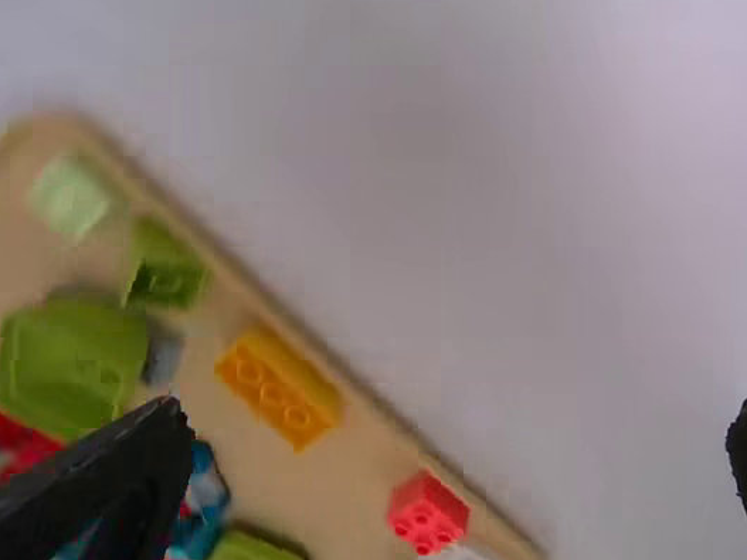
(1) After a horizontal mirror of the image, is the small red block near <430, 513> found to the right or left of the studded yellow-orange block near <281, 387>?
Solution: Left
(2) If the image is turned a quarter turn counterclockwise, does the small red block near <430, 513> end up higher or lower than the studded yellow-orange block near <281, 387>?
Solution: Higher
